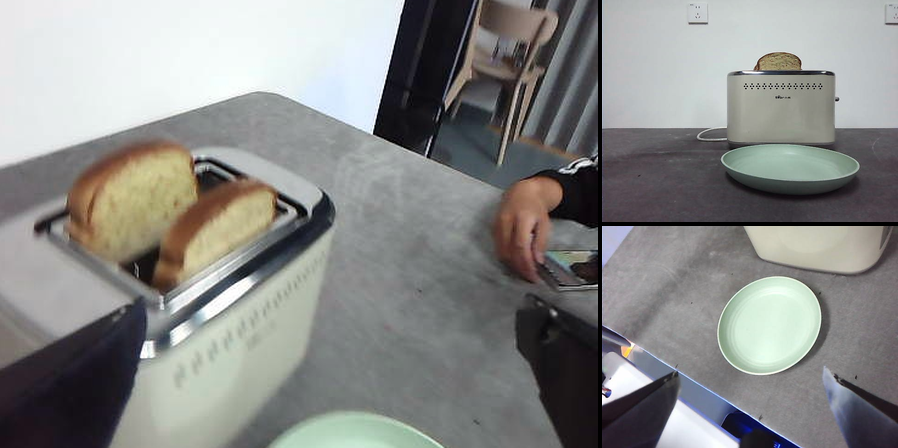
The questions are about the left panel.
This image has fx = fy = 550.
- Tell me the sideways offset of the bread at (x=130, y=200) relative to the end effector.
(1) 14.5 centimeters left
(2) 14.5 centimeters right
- 1
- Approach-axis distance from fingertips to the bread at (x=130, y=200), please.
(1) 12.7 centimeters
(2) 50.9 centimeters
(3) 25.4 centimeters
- 3
